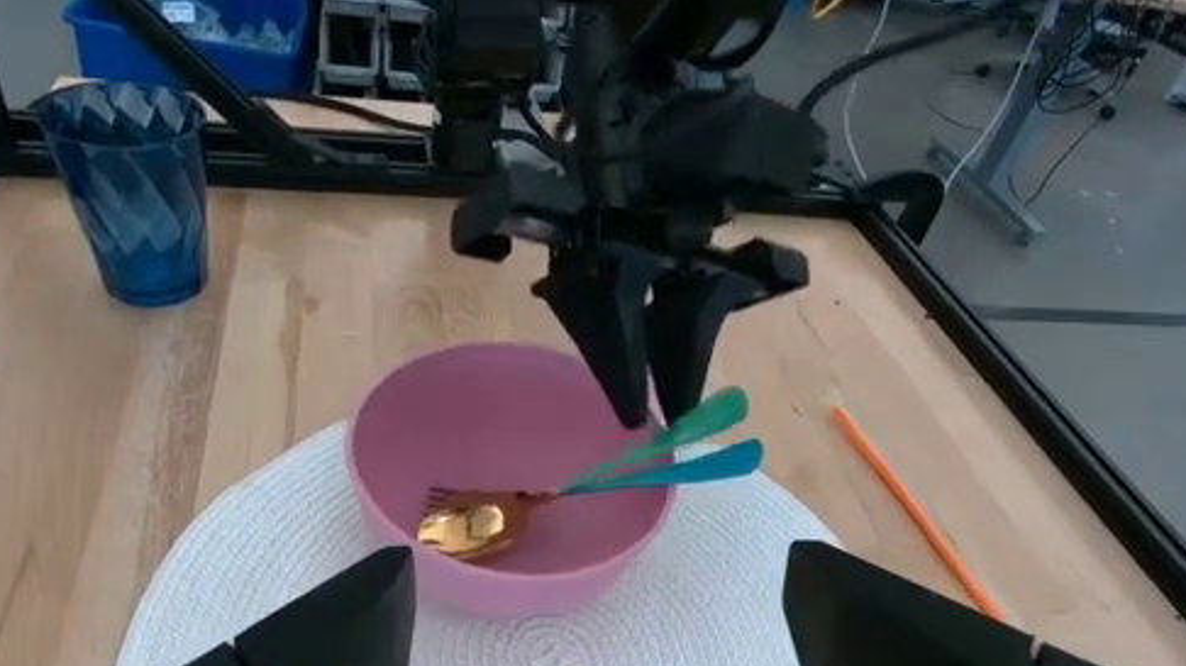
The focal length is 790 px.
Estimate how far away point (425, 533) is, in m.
0.383
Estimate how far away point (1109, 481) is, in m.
0.493
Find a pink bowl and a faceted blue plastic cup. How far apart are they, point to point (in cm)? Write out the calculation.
Pink bowl: at (486, 418), depth ≈ 42.3 cm
Faceted blue plastic cup: at (118, 128), depth ≈ 48.0 cm
Difference in the image plane ≈ 29.1 cm
Depth difference = 48.0 - 42.3 = 5.7 cm
Straight-line distance = sqrt(difference in the image plane^2 + depth difference^2) = sqrt(29.1^2 + 5.7^2) = 29.7 cm
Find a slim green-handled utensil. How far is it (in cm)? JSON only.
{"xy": [721, 411], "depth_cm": 36.3}
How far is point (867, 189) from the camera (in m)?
0.717
